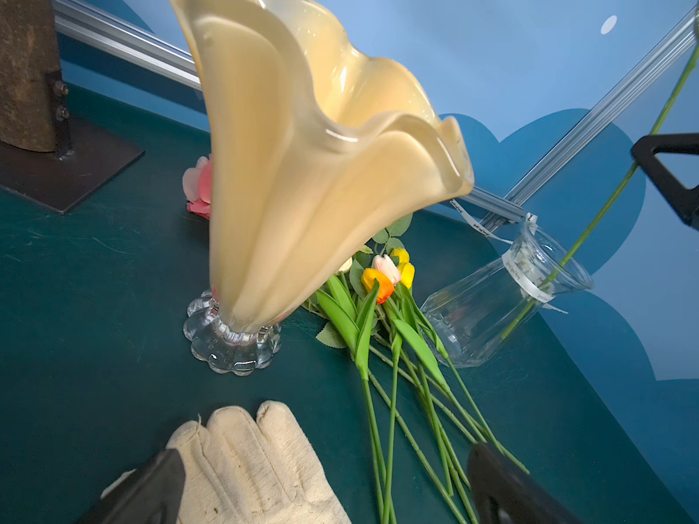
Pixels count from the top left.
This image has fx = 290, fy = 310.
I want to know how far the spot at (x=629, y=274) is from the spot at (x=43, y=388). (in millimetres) 855
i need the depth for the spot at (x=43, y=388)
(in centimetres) 17.0
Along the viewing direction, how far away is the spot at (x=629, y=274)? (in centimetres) 60.6
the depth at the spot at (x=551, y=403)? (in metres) 0.475
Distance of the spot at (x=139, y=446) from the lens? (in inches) 7.0
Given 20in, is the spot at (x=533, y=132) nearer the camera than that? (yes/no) No.
